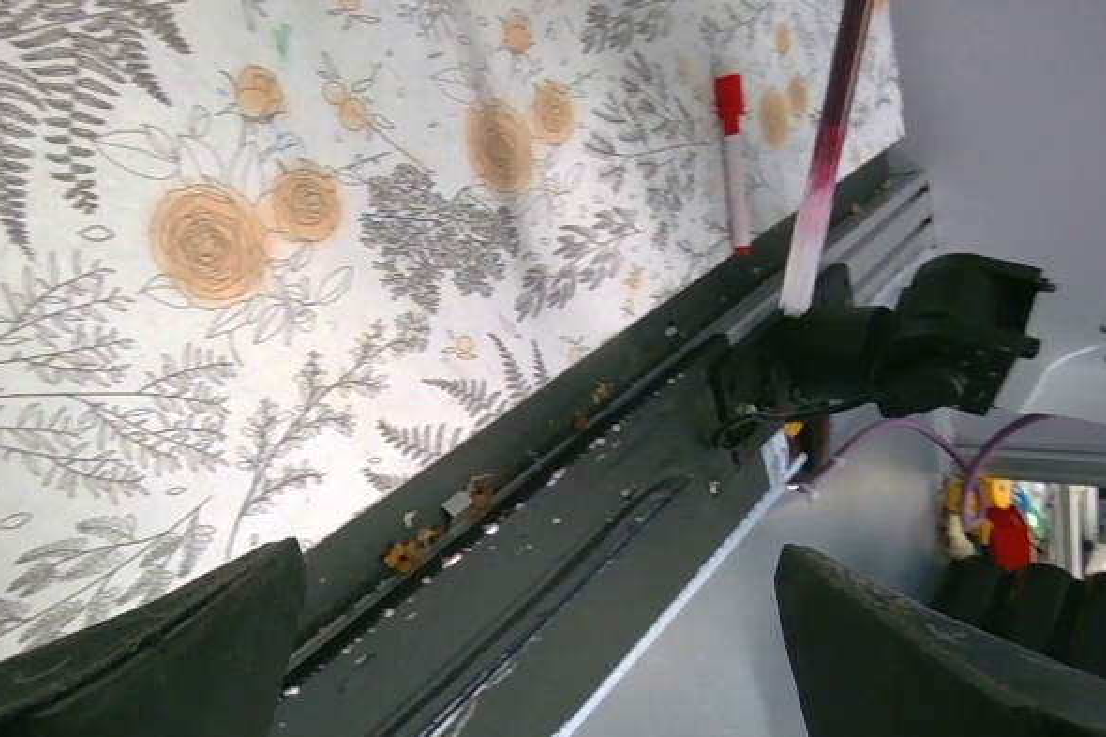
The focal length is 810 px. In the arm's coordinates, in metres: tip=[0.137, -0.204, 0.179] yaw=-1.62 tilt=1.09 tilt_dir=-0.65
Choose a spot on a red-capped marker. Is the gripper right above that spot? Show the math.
Red-capped marker: at (728, 85)
Going straight down, the gripper lands at: (162, 497)
Error right in the picture ≈ 0.321 m
Error up in the picture ≈ 0.224 m
Picture right, in the arm's axes = (cos(yaw), sin(yaw)) = (cos(-1.62), sin(-1.62)) = (-0.049, -0.999)
Picture up, in the arm's axes = (-sin(yaw), cos(yaw)) = (0.999, -0.049)
Move = error right * picture right + error up * picture up = 0.321 * (-0.049, -0.999) + 0.224 * (0.999, -0.049) = (0.208, -0.332) m
New position = tip + move = (0.137, -0.204) + (0.208, -0.332) = (0.345, -0.536) m
Distance to move = sqrt(0.208^2 + (-0.332)^2) = 0.392 m
Lined up (within 0.02 m)? 0.392 >= 0.02, so no
